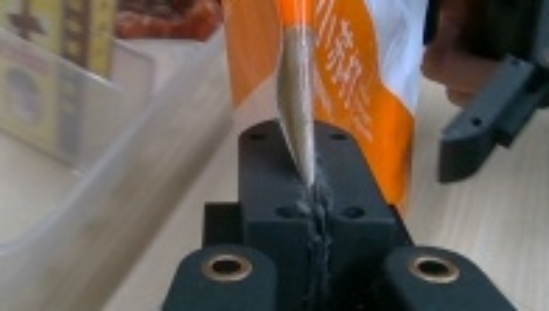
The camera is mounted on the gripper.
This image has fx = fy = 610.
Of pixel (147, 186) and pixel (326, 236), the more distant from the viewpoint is pixel (147, 186).
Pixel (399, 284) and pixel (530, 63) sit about 14.5 centimeters from each other.
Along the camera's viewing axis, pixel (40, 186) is 27.4 centimeters out.
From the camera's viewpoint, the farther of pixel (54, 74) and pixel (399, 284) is pixel (54, 74).
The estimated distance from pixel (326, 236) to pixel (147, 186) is 22.1 centimeters.
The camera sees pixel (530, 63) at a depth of 19.3 centimeters.
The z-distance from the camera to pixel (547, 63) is 19.1 centimeters.
